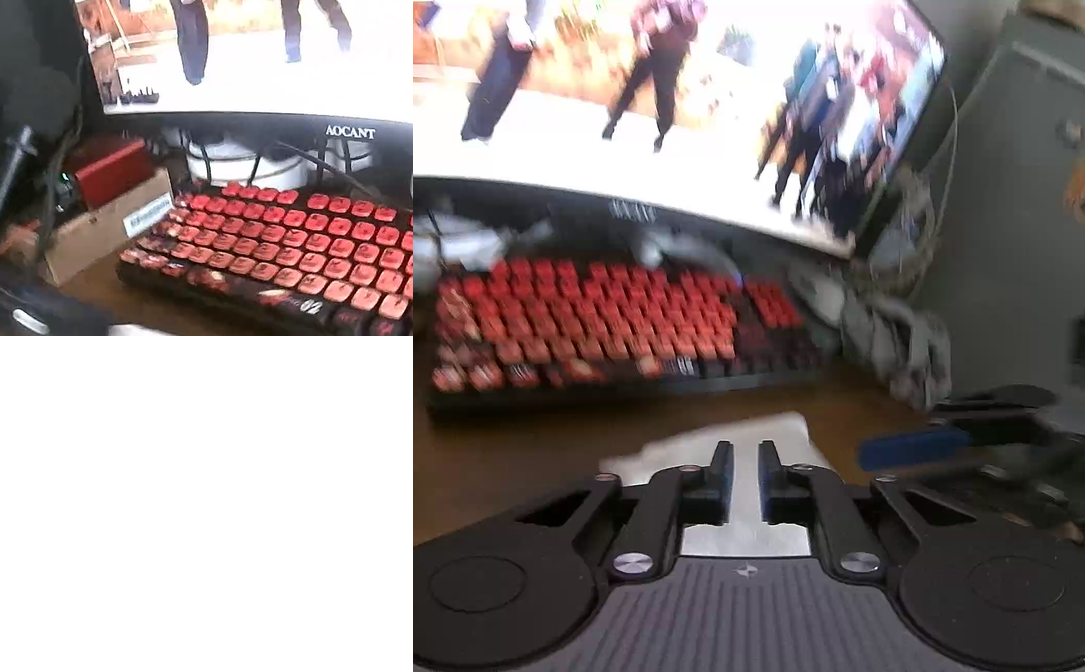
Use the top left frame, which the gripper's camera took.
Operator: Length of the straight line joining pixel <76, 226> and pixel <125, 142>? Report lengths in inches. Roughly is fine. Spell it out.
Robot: four inches
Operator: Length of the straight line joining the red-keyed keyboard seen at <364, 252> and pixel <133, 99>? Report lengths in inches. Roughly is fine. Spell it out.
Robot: twelve inches
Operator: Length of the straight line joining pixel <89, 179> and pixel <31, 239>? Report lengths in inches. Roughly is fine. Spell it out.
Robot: three inches
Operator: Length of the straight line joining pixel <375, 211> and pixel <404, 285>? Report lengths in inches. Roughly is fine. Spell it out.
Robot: three inches
